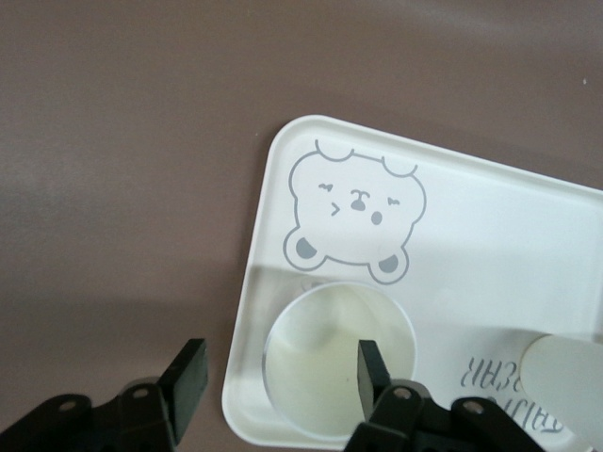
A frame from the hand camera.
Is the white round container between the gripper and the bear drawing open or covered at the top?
Open at the top

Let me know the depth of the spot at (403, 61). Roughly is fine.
10 inches.

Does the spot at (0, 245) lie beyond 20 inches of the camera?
No.

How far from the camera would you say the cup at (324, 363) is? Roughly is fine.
10 inches.

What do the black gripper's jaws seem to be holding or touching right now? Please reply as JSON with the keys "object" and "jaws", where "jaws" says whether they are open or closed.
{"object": "white cup", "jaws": "open"}

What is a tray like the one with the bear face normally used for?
It is normally used for carrying or serving food and drinks.

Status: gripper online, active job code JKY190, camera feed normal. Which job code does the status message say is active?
The active job code is JKY190.

